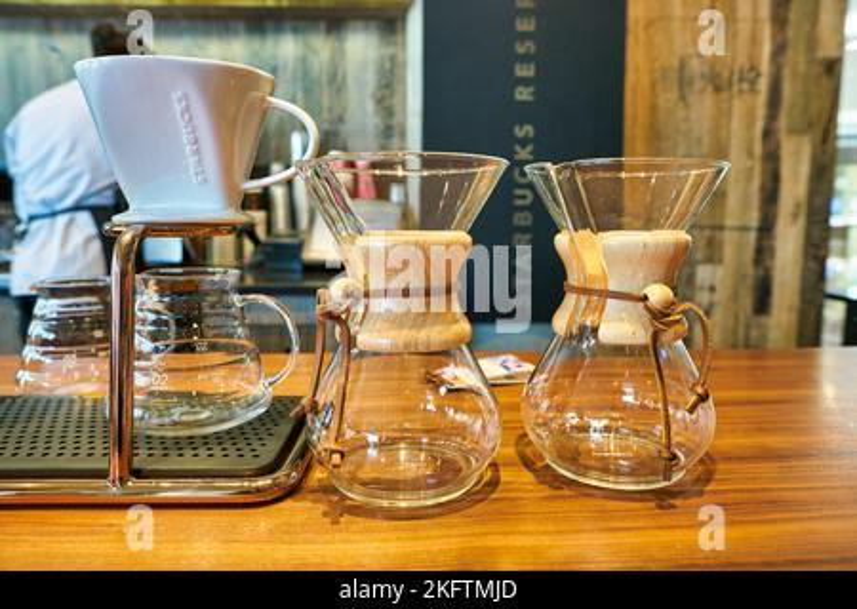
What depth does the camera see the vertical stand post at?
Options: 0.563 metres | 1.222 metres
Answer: 0.563 metres
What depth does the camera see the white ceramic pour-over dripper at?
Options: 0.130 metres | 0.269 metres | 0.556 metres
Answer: 0.556 metres
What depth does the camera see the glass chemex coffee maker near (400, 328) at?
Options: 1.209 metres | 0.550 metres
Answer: 0.550 metres
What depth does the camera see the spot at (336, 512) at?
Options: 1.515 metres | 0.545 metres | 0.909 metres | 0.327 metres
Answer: 0.545 metres
